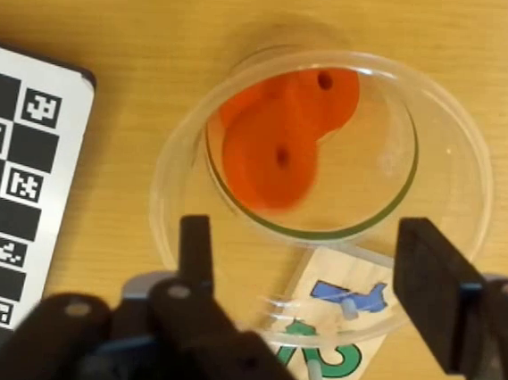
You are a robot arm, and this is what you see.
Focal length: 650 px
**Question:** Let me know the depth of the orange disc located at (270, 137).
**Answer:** 249 millimetres.

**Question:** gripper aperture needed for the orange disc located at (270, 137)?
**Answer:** 37 millimetres.

